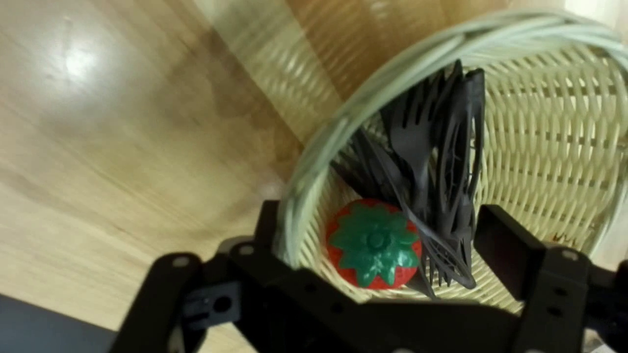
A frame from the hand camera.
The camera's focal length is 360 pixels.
From the image, the width of the green-capped red toy fruit seen at <374, 244> is estimated at 2 in.
